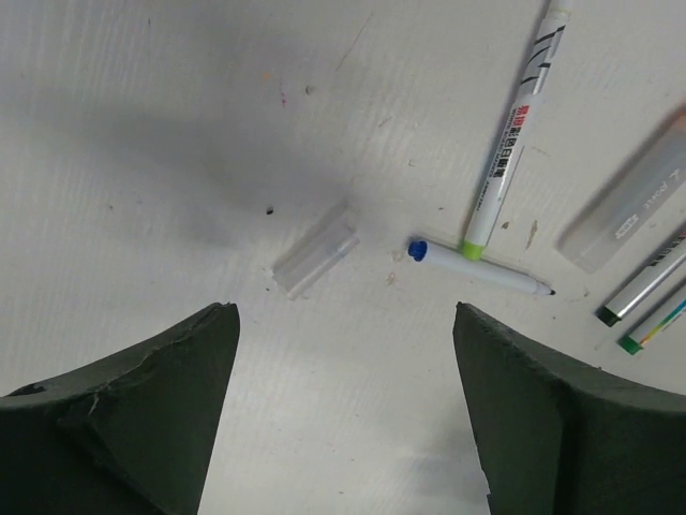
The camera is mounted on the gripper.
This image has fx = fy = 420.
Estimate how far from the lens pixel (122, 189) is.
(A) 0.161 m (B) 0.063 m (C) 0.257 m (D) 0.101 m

(A)

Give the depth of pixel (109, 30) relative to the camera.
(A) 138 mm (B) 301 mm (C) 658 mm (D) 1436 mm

(A)

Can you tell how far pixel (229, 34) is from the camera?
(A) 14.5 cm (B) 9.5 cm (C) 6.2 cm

(A)

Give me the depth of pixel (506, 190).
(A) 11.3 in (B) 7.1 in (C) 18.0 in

(B)

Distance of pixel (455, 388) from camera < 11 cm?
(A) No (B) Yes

(A)

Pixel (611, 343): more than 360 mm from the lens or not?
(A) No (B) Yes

(A)

